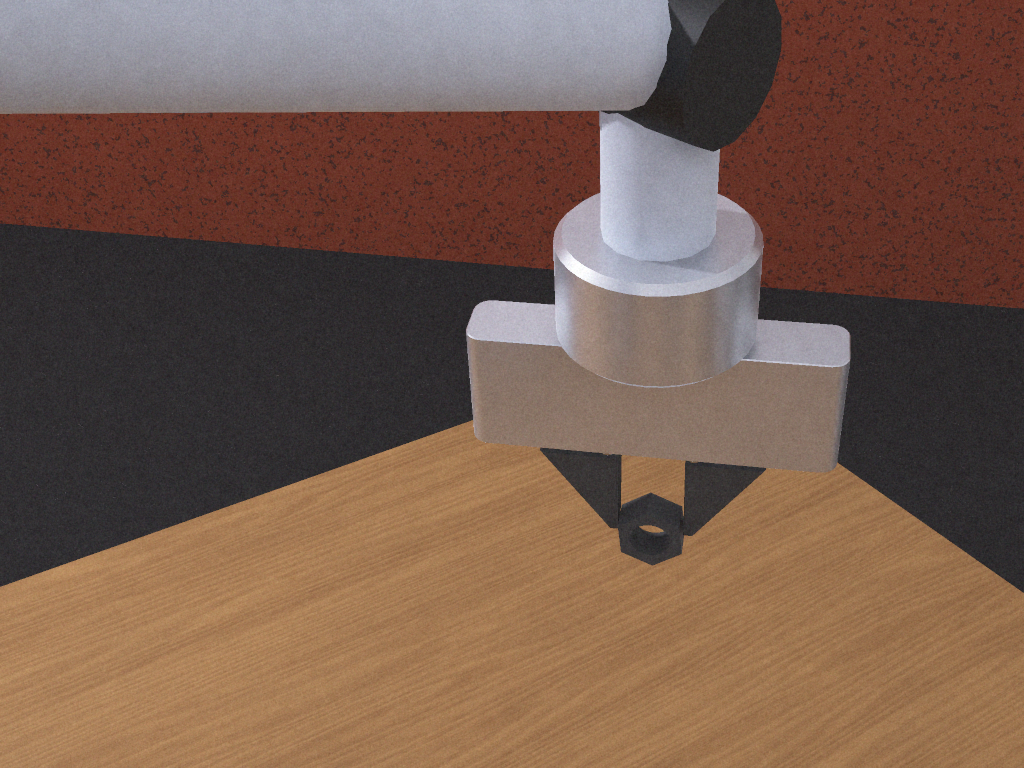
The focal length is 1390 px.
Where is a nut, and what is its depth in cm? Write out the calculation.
Location: (646, 541)
Opposite edges: (651, 493), (651, 564)
Span in pixels = 564 - 493 = 71 px
Actual span: about 3.2 cm
Depth = focal length * actual span / span in pixels = 1390 * 3.2 / 71 = 62.6 cm
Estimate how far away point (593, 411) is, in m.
0.54
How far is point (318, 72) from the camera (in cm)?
32.2
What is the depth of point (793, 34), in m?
2.40
